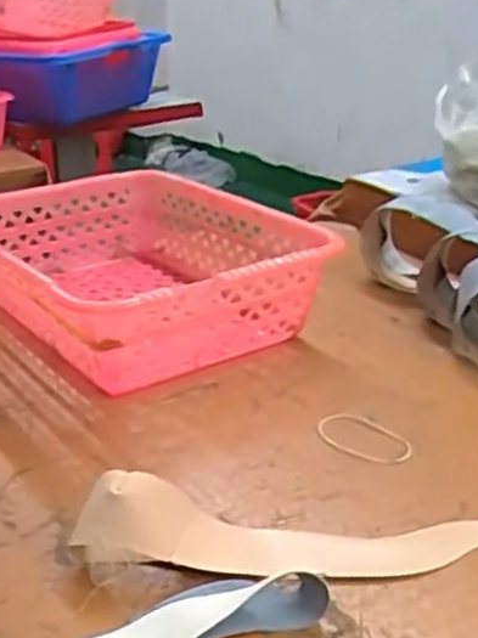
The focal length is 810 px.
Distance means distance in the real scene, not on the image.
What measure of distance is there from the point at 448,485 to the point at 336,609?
175 mm

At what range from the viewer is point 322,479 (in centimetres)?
67.2

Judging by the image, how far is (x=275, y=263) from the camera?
31.69 inches

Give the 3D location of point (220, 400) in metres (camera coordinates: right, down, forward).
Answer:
(-0.019, 0.082, 0.800)

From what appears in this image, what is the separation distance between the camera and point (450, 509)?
0.637 metres

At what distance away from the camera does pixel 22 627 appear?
0.514 m

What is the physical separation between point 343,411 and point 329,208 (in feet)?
1.965

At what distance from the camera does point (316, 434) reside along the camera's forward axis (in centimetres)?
73.4

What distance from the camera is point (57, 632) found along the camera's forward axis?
0.512 meters

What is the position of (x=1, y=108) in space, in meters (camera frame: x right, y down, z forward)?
(-0.512, -0.451, 1.720)

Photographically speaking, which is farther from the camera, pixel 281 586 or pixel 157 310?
pixel 157 310

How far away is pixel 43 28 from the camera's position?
174.3 centimetres

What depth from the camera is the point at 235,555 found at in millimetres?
574

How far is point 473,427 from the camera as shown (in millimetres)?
748

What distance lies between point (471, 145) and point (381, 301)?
236mm

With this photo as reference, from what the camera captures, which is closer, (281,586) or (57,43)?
(281,586)

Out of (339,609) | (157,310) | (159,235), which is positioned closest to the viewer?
(339,609)

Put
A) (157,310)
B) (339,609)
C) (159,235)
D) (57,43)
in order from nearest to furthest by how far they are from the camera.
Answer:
(339,609)
(157,310)
(159,235)
(57,43)

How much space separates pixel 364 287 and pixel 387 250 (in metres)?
0.071

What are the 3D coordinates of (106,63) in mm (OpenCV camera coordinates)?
(-282, -535, 1708)

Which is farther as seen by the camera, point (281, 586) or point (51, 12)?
point (51, 12)

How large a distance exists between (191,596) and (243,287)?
34.1cm

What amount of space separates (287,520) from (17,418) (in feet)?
0.944
